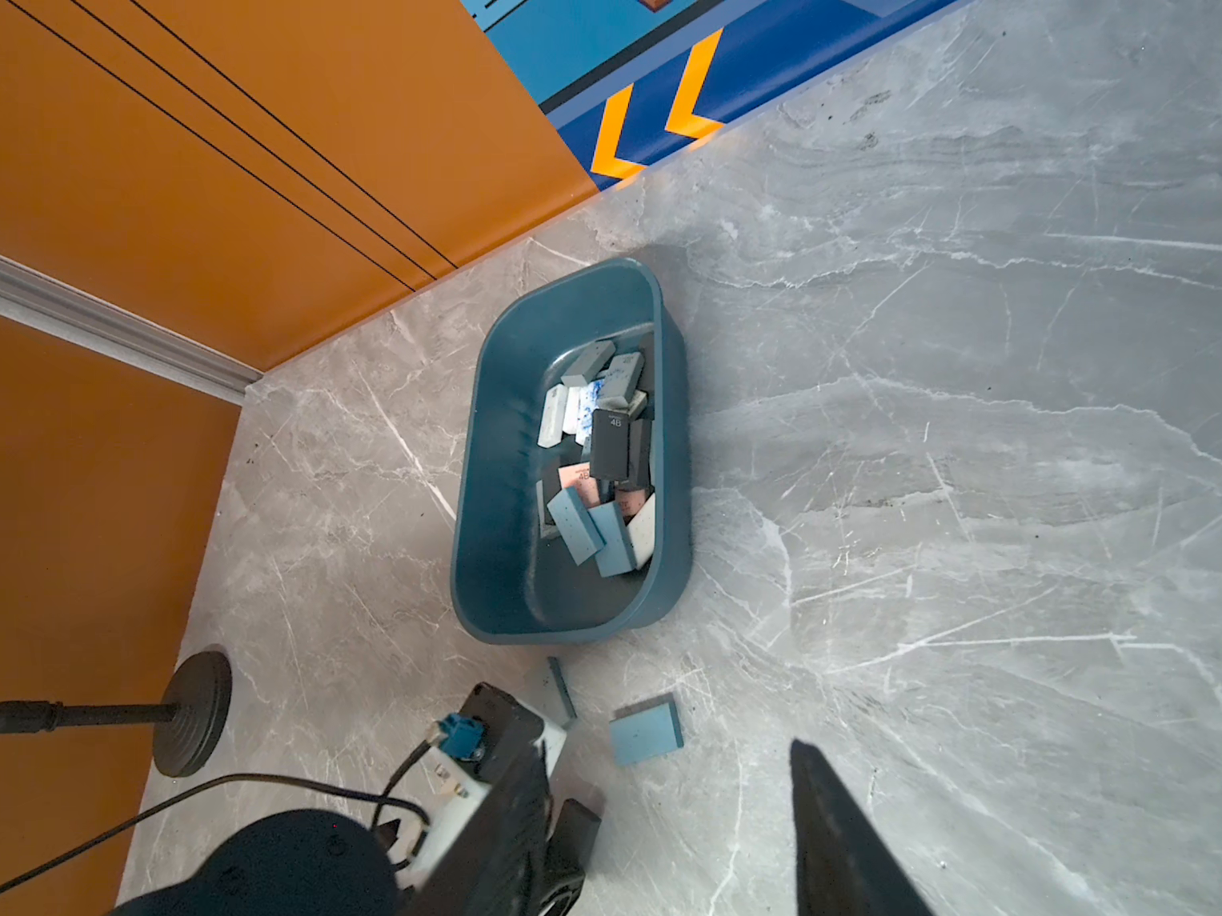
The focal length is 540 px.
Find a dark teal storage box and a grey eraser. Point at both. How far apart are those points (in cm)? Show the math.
Dark teal storage box: pixel (526, 598), depth ~ 40.2 cm
Grey eraser: pixel (585, 368), depth ~ 41.7 cm
Difference across the image ~ 16.8 cm
Depth difference = 41.7 - 40.2 = 1.5 cm
Distance = sqrt(difference across the image**2 + depth difference**2) = sqrt(16.8**2 + 1.5**2) = 16.9 cm
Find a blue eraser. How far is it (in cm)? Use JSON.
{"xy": [644, 734], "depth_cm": 32.7}
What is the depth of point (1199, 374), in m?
0.261
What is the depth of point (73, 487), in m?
0.605
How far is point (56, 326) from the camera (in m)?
0.616
